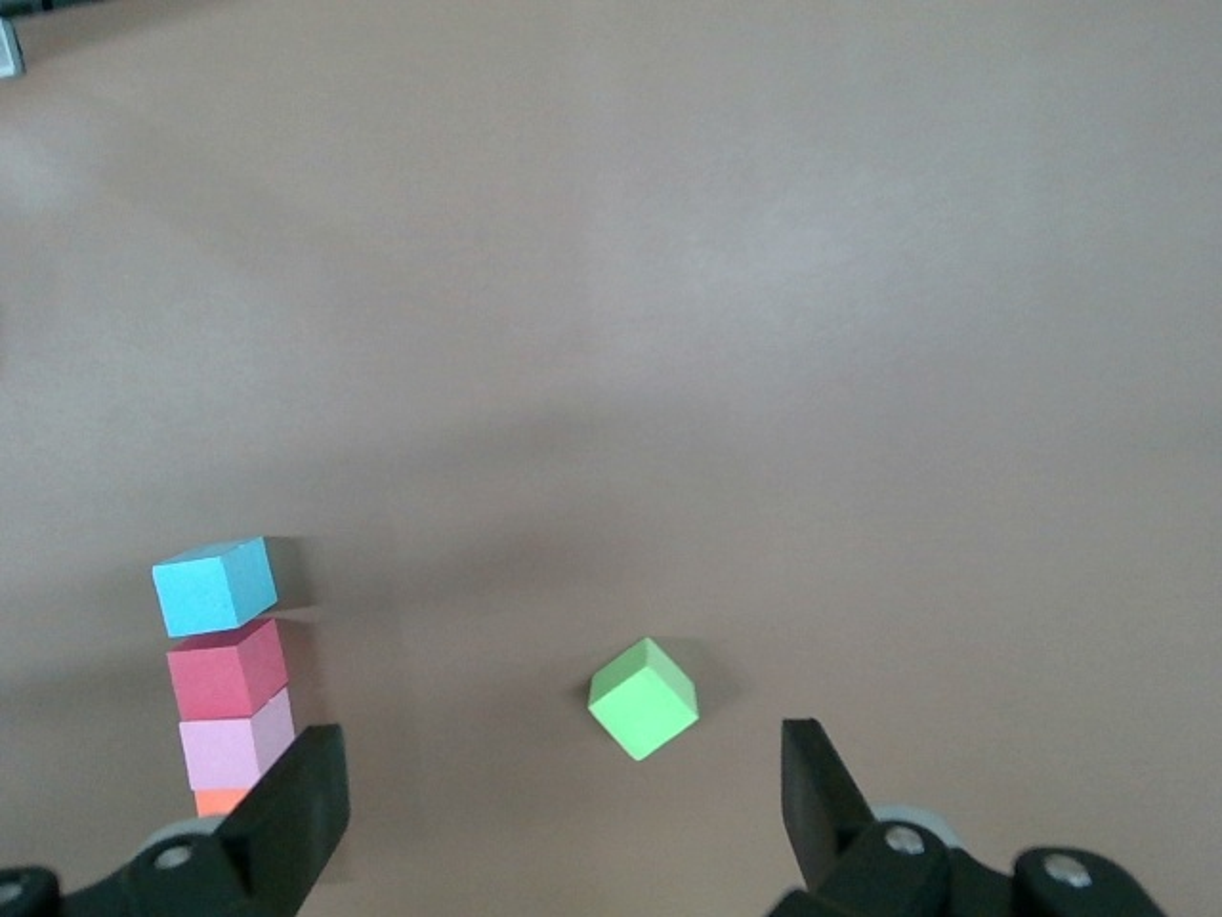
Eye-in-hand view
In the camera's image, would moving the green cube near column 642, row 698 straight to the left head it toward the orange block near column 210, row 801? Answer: yes
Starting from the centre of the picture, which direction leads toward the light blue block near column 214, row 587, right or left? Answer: left
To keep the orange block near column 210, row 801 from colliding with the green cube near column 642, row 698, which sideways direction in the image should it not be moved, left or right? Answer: right
